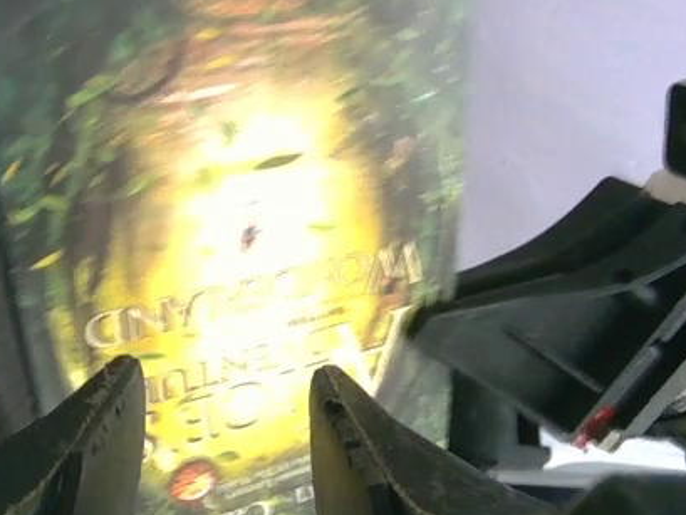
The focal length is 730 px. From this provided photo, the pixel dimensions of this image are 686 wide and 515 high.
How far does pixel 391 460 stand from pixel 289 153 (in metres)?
0.135

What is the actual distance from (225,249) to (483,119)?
58.1 centimetres

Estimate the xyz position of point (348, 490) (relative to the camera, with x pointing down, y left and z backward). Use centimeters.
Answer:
(3.0, 0.0, -9.2)

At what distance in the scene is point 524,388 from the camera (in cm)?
28.1

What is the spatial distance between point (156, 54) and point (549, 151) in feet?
2.038

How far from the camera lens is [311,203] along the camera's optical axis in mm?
221

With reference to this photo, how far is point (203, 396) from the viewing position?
0.225 meters

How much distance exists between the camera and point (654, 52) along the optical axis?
2.286ft

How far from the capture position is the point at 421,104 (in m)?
0.231

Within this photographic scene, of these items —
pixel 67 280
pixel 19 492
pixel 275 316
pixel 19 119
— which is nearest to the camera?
pixel 19 492

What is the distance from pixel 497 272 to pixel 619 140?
49.9 cm

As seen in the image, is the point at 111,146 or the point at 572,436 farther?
the point at 572,436

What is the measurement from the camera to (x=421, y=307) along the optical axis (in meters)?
0.261

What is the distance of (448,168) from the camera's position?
0.805 feet

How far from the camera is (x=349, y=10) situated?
0.205 meters

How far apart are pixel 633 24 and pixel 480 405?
49.7 centimetres

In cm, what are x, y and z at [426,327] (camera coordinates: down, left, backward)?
(2.5, -2.8, -26.1)

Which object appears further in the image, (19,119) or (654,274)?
(654,274)

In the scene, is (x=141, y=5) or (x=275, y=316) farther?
(x=275, y=316)

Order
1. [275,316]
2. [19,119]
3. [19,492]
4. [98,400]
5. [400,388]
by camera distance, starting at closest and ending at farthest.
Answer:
[19,492], [98,400], [19,119], [275,316], [400,388]

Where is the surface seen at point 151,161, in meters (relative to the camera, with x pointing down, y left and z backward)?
(-0.026, 0.052, -0.190)

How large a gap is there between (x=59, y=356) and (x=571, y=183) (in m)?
0.643

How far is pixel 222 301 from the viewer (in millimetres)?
217
